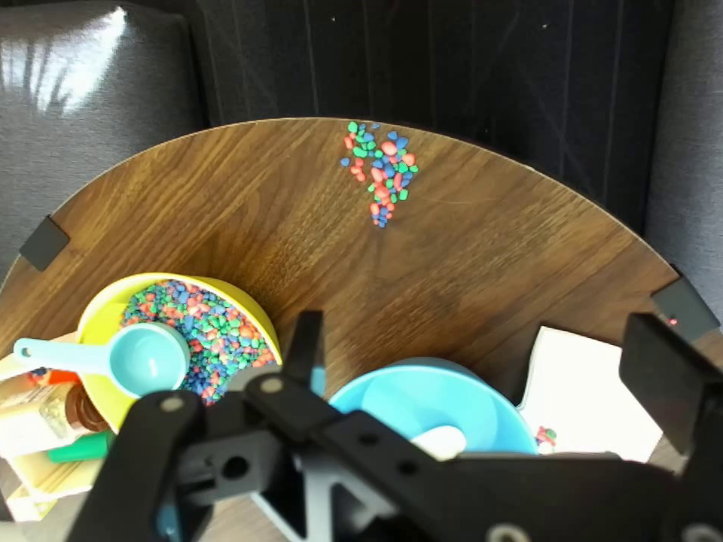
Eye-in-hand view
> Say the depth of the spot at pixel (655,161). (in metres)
1.150 metres
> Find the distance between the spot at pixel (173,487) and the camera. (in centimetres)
8.7 centimetres
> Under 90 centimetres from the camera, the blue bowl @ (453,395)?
yes
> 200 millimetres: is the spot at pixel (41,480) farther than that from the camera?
yes
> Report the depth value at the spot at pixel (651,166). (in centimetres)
117.9 centimetres
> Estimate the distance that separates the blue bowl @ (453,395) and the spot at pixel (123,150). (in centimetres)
101.0 centimetres
